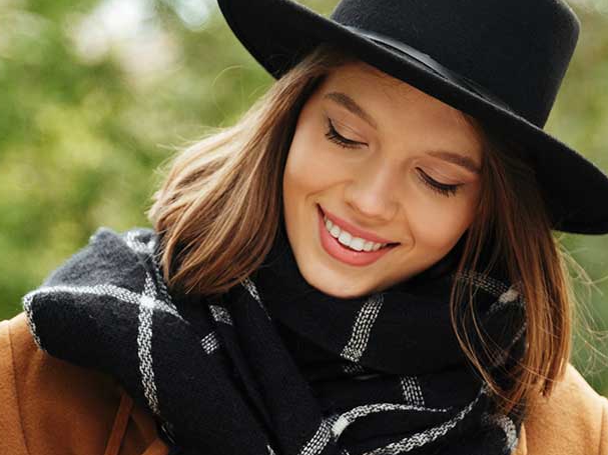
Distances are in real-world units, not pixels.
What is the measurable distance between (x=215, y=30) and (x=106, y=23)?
10.6 ft

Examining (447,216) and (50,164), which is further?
(50,164)

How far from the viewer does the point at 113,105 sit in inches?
602

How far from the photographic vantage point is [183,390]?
1854 mm

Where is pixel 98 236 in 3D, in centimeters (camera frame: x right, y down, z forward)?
(-30, 1, 212)

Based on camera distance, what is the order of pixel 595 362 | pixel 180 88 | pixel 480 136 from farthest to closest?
pixel 180 88
pixel 595 362
pixel 480 136

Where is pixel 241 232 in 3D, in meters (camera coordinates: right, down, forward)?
(-0.09, 0.01, 2.00)

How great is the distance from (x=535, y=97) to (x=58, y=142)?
13.0 metres

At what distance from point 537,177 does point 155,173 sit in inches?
29.5

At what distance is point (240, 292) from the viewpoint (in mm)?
2012

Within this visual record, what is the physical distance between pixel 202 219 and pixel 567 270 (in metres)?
0.55

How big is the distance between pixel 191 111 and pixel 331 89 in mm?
11319

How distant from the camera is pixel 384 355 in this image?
79.3 inches

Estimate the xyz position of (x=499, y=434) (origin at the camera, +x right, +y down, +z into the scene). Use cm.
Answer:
(28, 30, 208)

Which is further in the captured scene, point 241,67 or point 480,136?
point 241,67

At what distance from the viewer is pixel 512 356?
6.89 ft

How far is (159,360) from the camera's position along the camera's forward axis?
1.86 meters

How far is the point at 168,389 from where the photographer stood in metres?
1.85

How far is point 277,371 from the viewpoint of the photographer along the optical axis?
6.40 ft

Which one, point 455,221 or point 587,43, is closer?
point 455,221

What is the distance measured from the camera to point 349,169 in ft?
6.33

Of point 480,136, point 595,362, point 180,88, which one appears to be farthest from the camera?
point 180,88

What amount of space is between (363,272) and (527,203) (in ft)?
0.84
